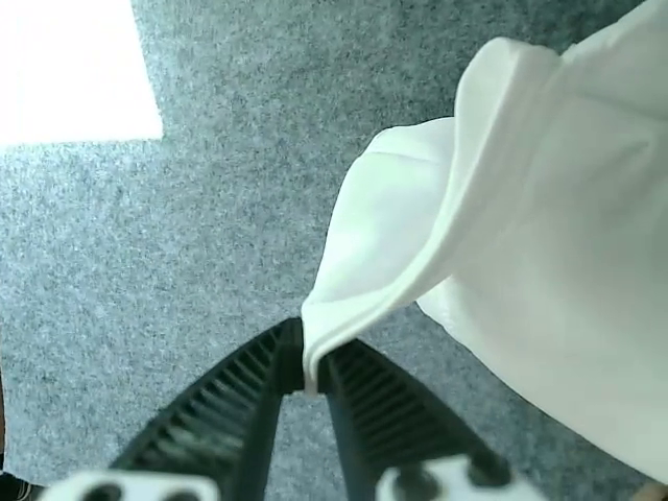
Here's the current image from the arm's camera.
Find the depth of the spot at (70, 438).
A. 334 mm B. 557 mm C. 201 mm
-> A
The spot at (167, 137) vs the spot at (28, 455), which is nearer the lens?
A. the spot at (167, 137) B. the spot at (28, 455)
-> A
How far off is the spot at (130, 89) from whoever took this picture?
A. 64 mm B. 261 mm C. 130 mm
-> B
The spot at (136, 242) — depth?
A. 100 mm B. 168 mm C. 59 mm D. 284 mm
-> D
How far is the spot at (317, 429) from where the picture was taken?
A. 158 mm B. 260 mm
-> B
